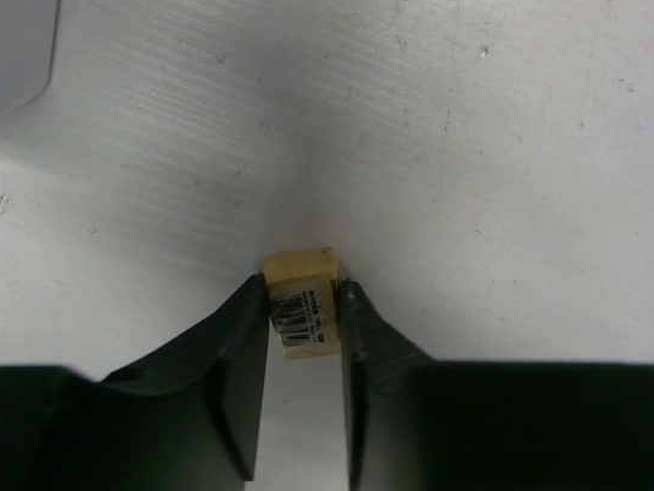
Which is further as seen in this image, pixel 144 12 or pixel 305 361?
pixel 305 361

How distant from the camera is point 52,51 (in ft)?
0.372

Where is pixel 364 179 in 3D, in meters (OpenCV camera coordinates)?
(0.011, -0.019, 0.134)

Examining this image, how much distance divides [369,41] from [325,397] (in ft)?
0.418

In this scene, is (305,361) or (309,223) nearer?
(309,223)

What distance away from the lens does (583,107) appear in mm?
124

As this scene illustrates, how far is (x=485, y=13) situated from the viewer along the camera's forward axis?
112 millimetres

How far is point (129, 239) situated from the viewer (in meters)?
0.142

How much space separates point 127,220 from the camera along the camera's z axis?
0.138 metres

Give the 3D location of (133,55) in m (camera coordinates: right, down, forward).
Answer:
(-0.048, -0.047, 0.114)

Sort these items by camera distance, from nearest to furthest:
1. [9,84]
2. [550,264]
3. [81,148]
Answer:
1. [9,84]
2. [81,148]
3. [550,264]

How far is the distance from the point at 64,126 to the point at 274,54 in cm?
5.9

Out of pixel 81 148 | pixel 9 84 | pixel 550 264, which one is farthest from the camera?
pixel 550 264

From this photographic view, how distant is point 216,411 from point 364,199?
79mm

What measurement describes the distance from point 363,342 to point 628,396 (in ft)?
0.200

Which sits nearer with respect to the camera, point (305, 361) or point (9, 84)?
point (9, 84)

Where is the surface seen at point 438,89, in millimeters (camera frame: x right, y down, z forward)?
(29, -40, 121)

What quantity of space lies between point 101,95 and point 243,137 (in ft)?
0.122

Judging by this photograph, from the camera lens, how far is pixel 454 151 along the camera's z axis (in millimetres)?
130

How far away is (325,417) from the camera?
0.187m

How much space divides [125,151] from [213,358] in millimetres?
72

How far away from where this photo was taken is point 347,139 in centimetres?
12.7

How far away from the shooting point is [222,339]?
93mm
